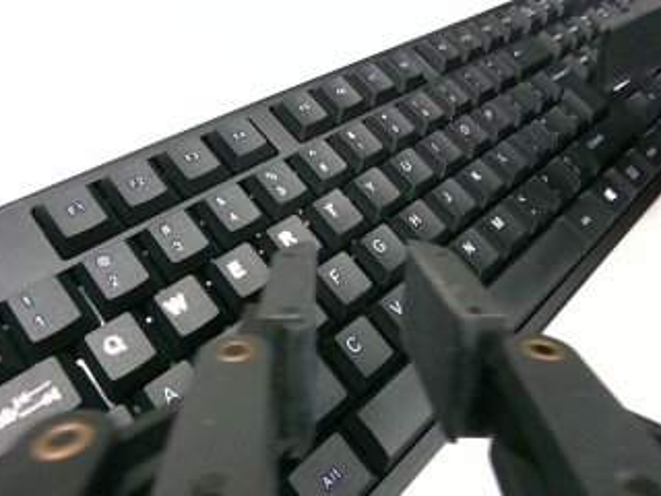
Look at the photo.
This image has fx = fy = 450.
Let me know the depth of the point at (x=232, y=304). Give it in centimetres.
12.5 cm

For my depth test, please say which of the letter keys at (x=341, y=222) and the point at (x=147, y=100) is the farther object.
the point at (x=147, y=100)

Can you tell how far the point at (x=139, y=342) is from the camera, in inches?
4.4 in

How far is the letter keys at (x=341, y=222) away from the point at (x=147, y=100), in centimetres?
9.8 cm

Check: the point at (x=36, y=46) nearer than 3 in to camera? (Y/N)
N

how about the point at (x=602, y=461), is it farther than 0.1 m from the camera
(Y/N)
N

